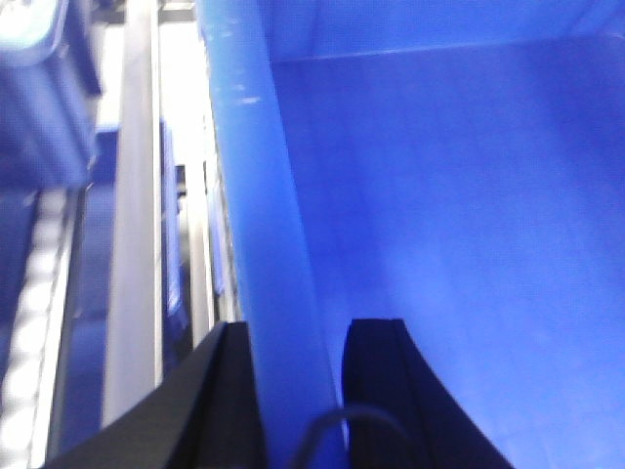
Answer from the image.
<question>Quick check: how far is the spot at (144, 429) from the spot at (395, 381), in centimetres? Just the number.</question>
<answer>4.4</answer>
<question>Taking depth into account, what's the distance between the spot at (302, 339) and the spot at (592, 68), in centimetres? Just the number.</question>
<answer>35.1</answer>
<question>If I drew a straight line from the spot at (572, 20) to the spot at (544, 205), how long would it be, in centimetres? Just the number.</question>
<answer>14.4</answer>
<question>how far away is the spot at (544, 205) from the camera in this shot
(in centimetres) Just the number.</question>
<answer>30.3</answer>
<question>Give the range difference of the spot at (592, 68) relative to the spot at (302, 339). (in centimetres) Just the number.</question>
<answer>25.2</answer>
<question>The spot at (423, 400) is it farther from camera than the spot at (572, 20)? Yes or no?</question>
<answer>No.</answer>
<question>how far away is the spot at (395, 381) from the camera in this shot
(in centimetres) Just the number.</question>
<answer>8.8</answer>
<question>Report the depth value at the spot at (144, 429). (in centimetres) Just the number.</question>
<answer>7.5</answer>
